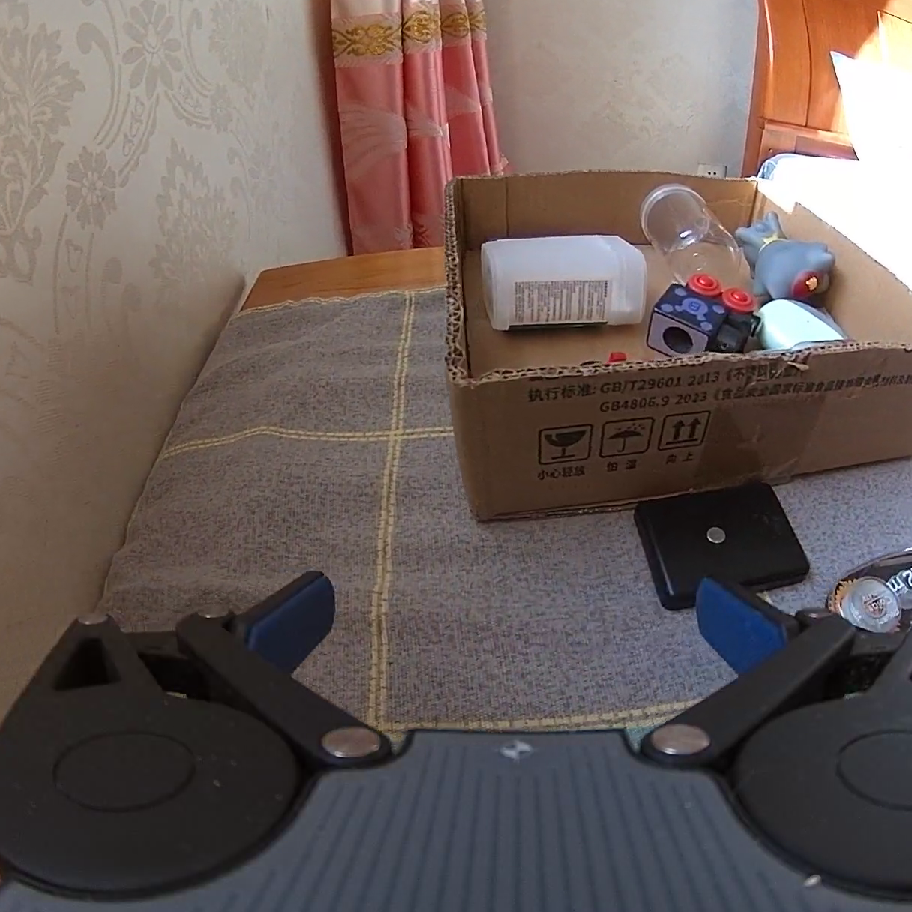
Input: How far do you reckon the cardboard box at pixel (557, 430) is from the wooden headboard at pixel (803, 14) in cm?
Output: 141.0
Input: Quick question, how long is the white bottle at pixel (544, 278) in cm?
Output: 8.6
Input: Tell me how far into the scene the white bottle at pixel (544, 278) sits, measured from the camera. I need it in cm.
Output: 27.8
Input: I want the one farther from the camera, the cardboard box at pixel (557, 430) or the wooden headboard at pixel (803, 14).
Output: wooden headboard
